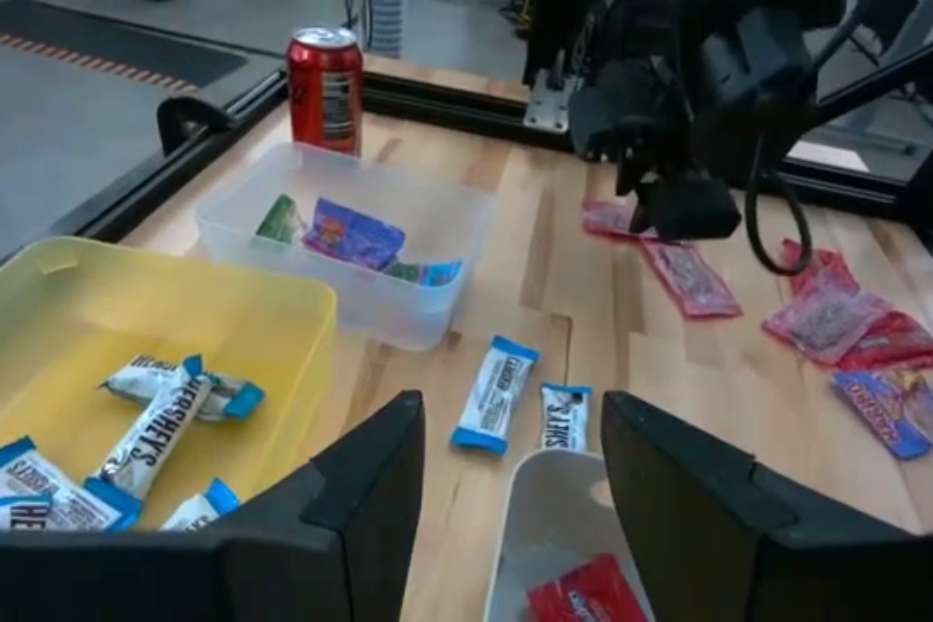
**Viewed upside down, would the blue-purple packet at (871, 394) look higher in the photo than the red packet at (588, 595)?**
no

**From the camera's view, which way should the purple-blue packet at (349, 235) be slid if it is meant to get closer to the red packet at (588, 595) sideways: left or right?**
right

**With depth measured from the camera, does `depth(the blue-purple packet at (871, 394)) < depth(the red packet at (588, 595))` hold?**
no

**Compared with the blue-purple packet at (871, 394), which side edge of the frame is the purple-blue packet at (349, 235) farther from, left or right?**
right

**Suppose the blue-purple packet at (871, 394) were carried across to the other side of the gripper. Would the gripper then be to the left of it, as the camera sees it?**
no

